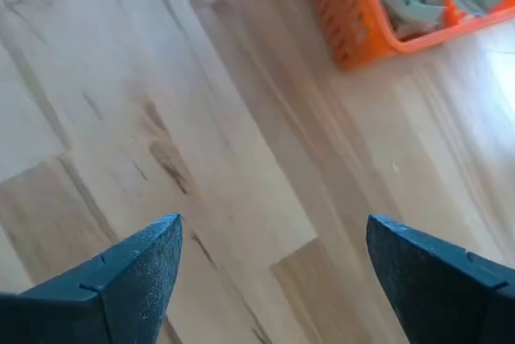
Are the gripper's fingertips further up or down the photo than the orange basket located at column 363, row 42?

down

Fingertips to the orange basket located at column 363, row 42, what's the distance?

101 millimeters

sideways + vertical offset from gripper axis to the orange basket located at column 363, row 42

45 millimeters to the right / 62 millimeters up

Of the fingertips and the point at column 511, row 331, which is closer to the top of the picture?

the fingertips

